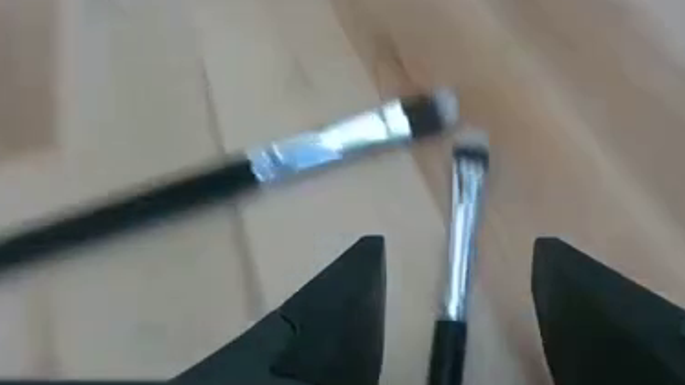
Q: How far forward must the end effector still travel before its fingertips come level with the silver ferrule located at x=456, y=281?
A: 0.016 meters.
